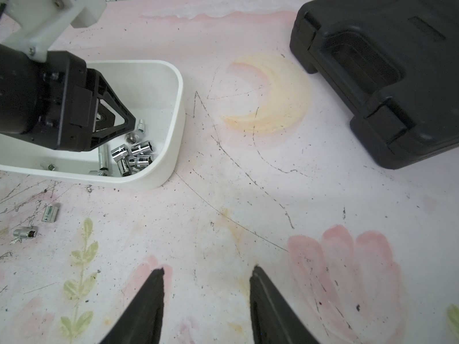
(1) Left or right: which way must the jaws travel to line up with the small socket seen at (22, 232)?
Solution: Left.
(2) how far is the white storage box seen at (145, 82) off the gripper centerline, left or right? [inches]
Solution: 3.5 in to the left.
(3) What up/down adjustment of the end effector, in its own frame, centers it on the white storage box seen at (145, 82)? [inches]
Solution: 2.6 in up.
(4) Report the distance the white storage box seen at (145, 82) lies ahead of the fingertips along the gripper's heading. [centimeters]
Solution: Roughly 24.7 cm.
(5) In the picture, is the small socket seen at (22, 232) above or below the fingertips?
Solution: Above.
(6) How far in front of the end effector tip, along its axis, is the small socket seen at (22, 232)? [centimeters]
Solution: Roughly 12.6 cm.
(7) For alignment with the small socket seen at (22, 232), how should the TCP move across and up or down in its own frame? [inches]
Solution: 9.4 in to the left, 3.7 in down.
